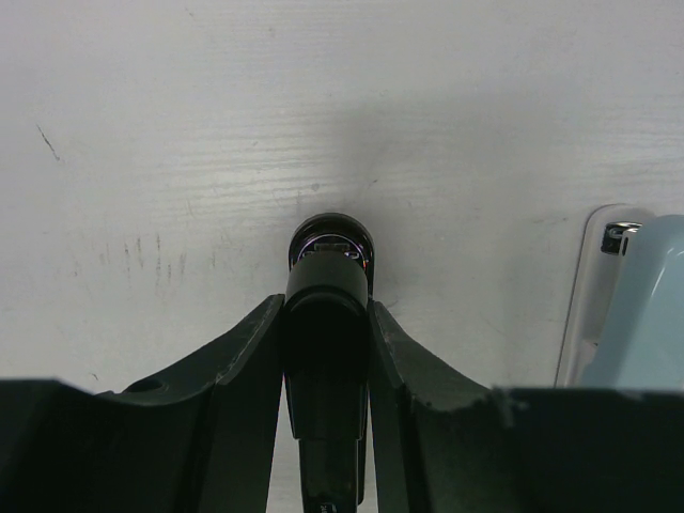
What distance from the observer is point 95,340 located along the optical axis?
0.210 metres

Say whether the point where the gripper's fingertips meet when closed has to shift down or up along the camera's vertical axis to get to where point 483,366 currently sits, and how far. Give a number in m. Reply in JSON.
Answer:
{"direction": "down", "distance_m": 0.035}

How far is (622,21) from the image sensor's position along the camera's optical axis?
6.79 inches

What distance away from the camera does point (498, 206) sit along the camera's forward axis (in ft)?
0.623

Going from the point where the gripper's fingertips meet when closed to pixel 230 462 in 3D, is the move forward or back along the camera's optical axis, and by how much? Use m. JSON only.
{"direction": "back", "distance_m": 0.072}

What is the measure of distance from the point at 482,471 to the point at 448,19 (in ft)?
0.607

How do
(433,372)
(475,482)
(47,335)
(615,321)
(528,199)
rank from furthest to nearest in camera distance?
(47,335), (528,199), (615,321), (433,372), (475,482)

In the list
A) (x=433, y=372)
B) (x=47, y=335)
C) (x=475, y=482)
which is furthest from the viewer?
(x=47, y=335)

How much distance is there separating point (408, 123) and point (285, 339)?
0.110 meters

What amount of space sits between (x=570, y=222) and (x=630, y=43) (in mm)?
77

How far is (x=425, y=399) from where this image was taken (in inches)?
2.53

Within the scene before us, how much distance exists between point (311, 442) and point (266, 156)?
120mm

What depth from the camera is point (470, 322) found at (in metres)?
0.202

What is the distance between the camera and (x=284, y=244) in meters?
0.197

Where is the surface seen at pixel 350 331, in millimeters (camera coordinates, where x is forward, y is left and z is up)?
(128, -3, -22)

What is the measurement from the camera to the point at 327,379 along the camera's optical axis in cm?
13.1

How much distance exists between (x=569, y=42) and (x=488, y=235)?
0.285ft

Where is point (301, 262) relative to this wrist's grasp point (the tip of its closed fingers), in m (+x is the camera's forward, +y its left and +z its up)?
(0.004, 0.009, 0.017)

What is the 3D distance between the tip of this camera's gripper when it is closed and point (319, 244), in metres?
0.038

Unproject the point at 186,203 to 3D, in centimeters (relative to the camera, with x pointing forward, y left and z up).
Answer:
(19.4, 7.1, 2.7)

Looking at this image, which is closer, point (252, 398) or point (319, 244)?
point (252, 398)

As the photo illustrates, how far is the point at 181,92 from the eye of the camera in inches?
7.23

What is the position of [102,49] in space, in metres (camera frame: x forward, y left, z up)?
(0.181, 0.104, 0.092)

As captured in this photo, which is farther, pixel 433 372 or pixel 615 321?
pixel 615 321

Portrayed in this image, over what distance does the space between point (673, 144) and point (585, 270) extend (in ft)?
0.215

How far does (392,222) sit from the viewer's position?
19.3 centimetres
